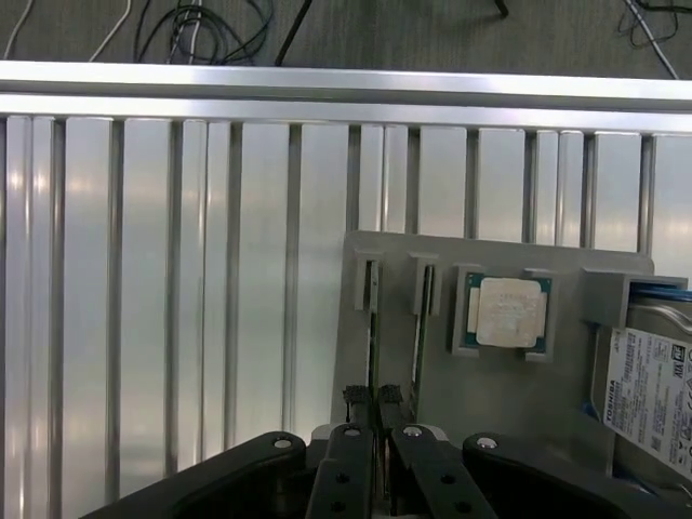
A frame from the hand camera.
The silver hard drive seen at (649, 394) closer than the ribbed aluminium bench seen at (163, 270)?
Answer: Yes
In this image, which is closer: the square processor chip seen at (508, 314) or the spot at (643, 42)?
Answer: Going with the square processor chip seen at (508, 314).
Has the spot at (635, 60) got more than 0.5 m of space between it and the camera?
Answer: Yes
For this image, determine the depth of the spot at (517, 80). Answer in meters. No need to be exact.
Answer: It's about 0.29 m away.
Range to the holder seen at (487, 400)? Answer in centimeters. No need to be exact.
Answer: Somewhere near 28 cm.
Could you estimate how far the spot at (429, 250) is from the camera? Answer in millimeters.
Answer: Estimated at 279 mm.
